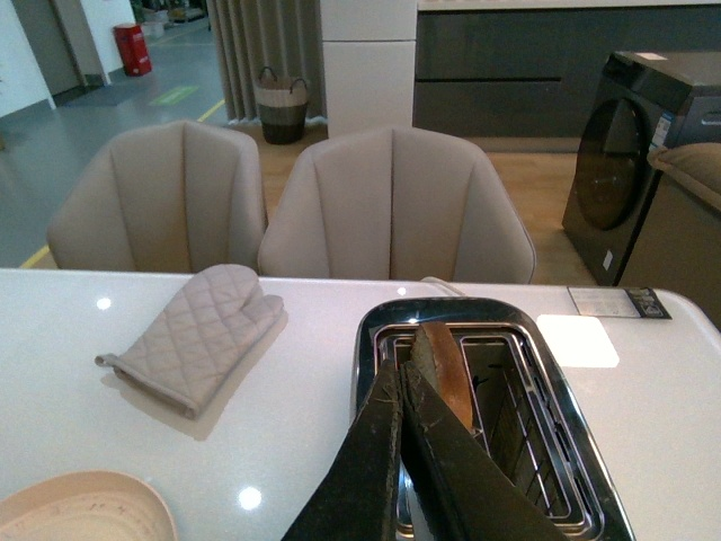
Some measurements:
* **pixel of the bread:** <445, 362>
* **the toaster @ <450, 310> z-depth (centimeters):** 38
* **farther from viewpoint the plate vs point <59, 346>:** point <59, 346>
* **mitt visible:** yep
